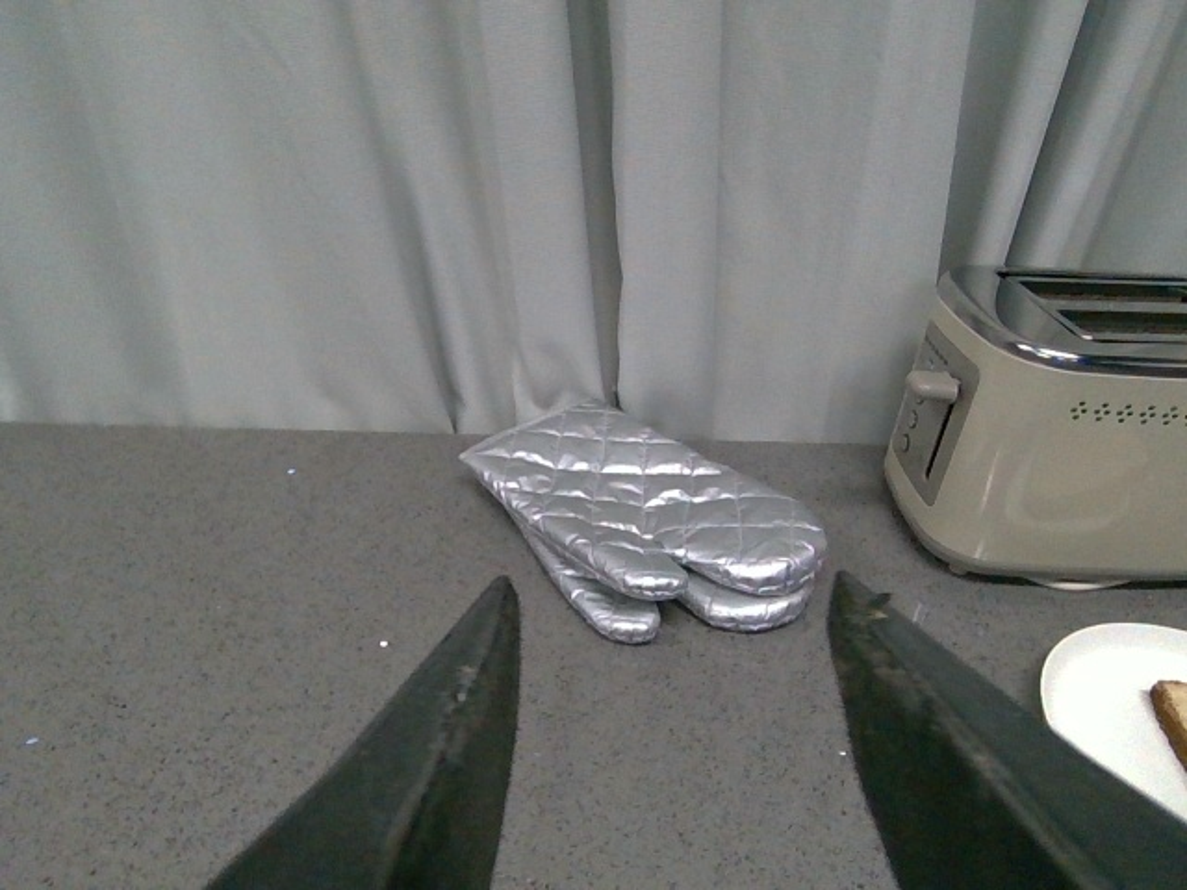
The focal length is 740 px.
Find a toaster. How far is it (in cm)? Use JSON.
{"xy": [1035, 455], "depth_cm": 46.4}
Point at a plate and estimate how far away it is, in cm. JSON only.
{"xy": [1102, 668], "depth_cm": 45.7}
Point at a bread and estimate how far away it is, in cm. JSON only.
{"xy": [1169, 694], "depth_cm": 42.6}
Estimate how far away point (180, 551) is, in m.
0.54
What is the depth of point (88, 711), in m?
0.42
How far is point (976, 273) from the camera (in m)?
0.54
